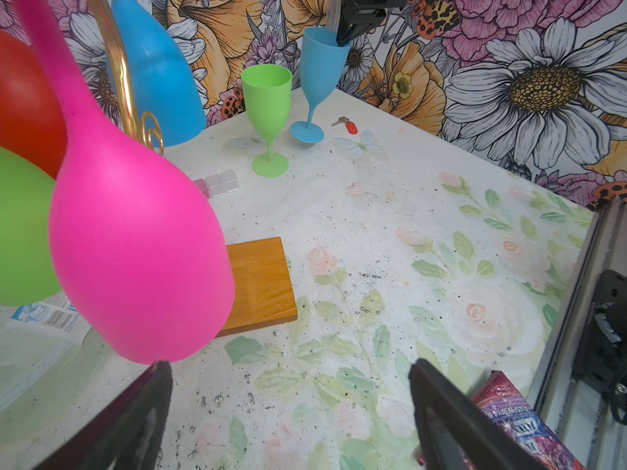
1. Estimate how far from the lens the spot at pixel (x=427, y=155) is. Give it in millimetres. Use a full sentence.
In this image, the depth of the spot at pixel (x=427, y=155) is roughly 611mm.
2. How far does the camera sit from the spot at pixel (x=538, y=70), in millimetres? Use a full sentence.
The depth of the spot at pixel (x=538, y=70) is 549mm.
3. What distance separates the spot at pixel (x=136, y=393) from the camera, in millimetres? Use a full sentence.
Along the camera's viewing axis, the spot at pixel (x=136, y=393) is 75mm out.
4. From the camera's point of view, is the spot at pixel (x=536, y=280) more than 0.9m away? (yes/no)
no
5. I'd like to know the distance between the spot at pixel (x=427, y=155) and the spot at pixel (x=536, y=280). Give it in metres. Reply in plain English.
Straight-line distance, the spot at pixel (x=427, y=155) to the spot at pixel (x=536, y=280): 0.305m.
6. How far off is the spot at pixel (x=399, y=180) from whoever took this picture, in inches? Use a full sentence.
The spot at pixel (x=399, y=180) lies at roughly 21.7in from the camera.
